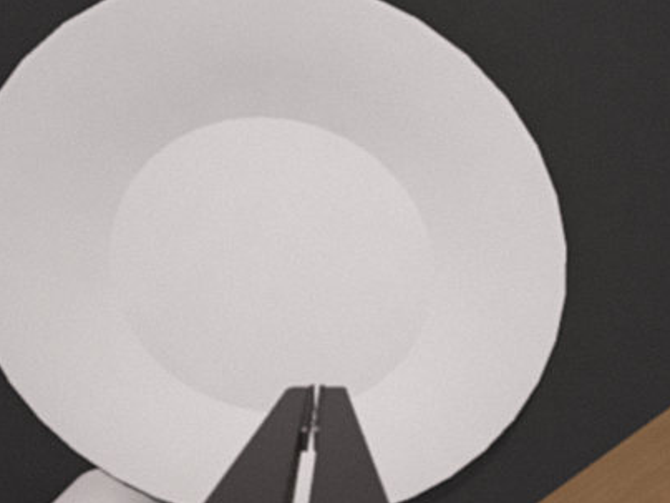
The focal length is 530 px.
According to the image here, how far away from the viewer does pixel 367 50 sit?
0.200m

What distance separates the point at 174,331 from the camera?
27.1 centimetres

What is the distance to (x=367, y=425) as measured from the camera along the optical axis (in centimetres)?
27.7

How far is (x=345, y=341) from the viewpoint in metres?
0.265

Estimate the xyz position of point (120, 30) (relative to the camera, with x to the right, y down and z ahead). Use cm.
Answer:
(-8.1, -8.4, 20.4)

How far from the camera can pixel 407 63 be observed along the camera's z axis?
19.9 cm

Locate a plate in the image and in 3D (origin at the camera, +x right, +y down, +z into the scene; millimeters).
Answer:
(259, 231), at (-34, -9, 246)

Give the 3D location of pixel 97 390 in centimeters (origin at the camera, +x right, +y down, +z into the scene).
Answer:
(-11.5, 6.7, 27.8)

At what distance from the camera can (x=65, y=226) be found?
248 millimetres

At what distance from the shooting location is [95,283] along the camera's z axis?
0.262 meters

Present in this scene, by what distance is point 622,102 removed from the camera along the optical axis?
0.694 ft
